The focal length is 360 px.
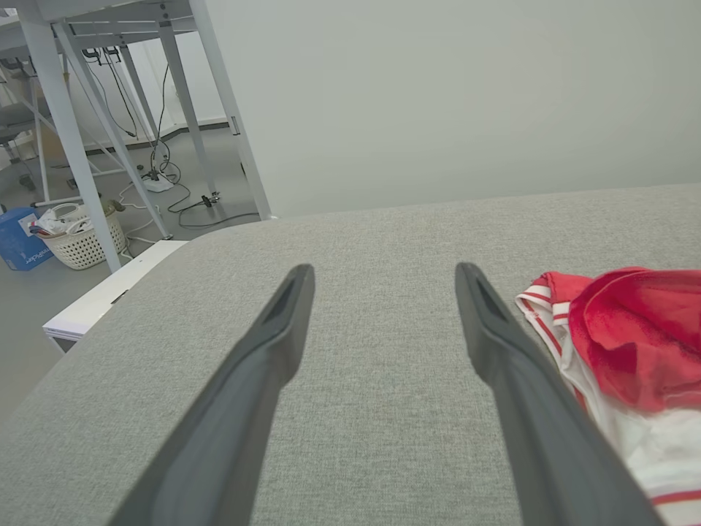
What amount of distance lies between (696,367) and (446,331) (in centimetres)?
14.2

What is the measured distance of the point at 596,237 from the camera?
0.323m

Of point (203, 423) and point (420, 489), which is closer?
point (203, 423)

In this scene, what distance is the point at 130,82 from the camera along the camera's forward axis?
2250 millimetres

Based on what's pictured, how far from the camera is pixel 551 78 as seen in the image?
1.767 feet

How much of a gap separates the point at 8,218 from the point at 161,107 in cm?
149.8

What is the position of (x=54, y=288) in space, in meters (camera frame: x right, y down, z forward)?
(-1.026, 0.087, 1.267)

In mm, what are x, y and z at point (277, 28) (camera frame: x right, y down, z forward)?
(-120, -388, 578)

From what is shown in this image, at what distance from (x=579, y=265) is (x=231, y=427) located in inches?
12.46

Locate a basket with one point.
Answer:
(82,238)

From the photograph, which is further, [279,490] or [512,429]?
[279,490]

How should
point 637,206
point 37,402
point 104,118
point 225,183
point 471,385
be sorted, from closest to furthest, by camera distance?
1. point 471,385
2. point 37,402
3. point 637,206
4. point 104,118
5. point 225,183

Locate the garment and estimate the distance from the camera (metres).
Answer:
(699, 351), 0.185 metres

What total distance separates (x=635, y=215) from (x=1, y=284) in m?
1.948

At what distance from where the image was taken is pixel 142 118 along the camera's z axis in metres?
2.440

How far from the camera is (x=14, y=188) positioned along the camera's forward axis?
2.203 meters

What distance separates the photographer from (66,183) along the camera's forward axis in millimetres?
2228

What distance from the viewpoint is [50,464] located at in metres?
0.242

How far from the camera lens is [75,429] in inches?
10.38
